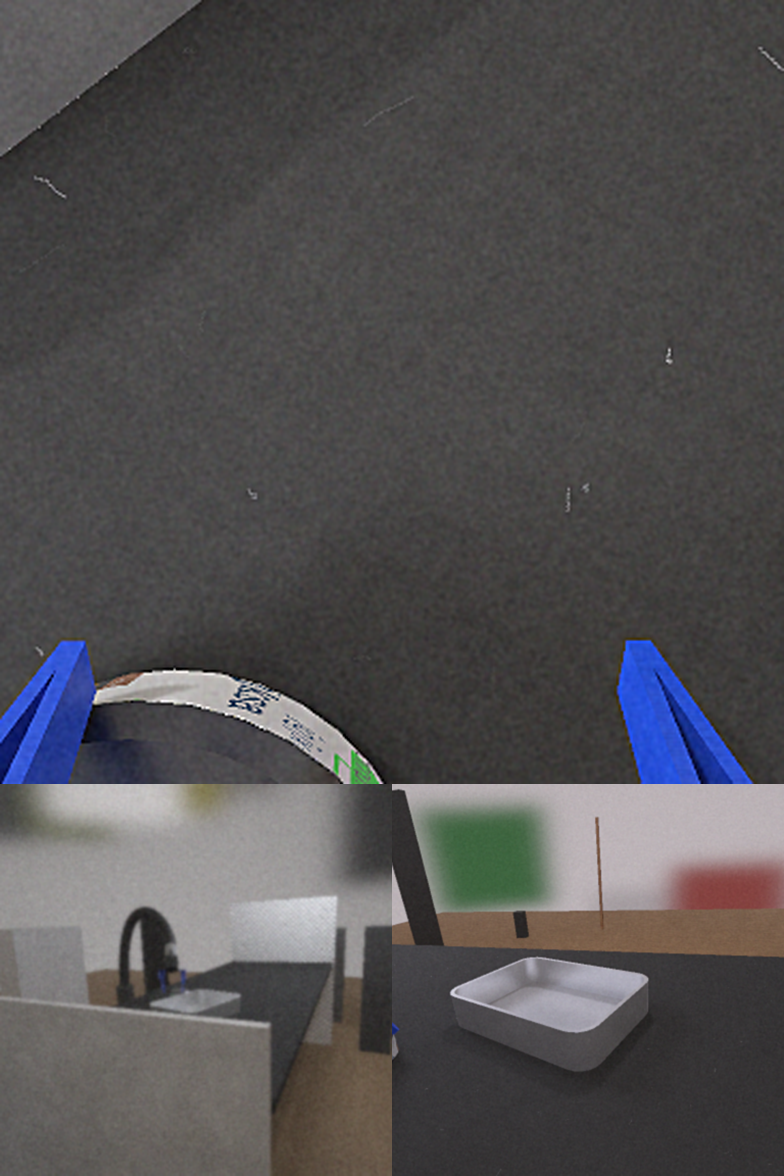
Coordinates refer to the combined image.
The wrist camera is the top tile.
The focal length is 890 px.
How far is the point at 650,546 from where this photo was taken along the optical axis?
0.160 m

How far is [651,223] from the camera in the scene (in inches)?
6.65

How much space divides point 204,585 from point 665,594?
82 mm

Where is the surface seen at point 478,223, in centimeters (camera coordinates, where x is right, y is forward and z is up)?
(1.6, 16.8, 3.2)

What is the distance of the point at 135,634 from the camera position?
0.155m

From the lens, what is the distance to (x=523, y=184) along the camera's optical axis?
0.555 ft

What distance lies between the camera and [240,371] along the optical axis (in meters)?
0.162

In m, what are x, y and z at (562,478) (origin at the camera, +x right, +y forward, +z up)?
(0.031, 0.161, -0.016)

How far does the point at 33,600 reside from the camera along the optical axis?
0.507ft

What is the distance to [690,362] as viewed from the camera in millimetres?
165

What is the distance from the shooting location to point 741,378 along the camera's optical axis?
16.5 cm

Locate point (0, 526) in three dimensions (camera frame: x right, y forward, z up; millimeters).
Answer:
(-69, 156, -24)

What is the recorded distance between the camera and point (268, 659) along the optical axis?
0.508ft
